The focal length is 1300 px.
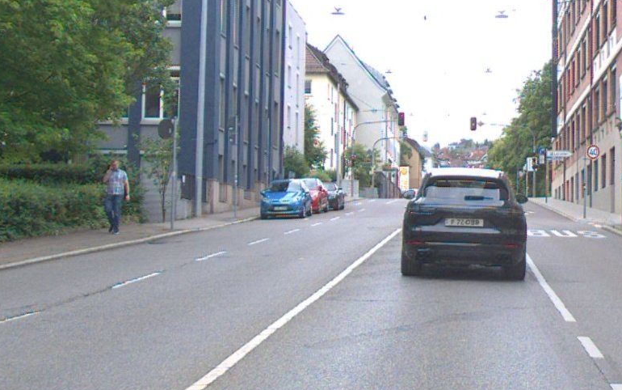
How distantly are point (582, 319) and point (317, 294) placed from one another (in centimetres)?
406

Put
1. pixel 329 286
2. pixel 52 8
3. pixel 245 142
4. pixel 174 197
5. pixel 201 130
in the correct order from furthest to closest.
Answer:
pixel 245 142 → pixel 174 197 → pixel 201 130 → pixel 52 8 → pixel 329 286

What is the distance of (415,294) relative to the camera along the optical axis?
57.9 ft

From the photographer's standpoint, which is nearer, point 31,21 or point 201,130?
point 31,21

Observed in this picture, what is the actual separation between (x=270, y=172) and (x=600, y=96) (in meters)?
17.8

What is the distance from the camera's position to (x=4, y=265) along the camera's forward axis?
24.6 m

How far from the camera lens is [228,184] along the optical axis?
56.5 metres

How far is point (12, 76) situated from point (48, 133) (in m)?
2.56

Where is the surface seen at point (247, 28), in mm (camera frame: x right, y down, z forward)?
(-2927, -7473, 62568)

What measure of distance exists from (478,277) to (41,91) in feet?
54.3

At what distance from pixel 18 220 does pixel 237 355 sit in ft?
67.6

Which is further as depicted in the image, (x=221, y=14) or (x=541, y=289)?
(x=221, y=14)

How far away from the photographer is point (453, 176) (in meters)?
19.9

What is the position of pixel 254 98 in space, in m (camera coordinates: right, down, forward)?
(-2.64, -4.36, 62.72)

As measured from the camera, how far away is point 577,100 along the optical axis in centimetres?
7721

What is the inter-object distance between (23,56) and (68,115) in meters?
2.02

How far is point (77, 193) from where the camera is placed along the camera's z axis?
35.8 meters

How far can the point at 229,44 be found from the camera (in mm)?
56753

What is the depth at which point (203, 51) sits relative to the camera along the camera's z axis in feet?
165

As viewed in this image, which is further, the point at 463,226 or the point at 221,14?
the point at 221,14

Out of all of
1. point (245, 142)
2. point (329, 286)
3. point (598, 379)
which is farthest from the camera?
point (245, 142)

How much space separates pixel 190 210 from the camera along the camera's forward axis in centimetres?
4978

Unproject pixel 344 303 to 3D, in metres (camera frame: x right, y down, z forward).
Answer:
(0.42, 1.27, 16.28)
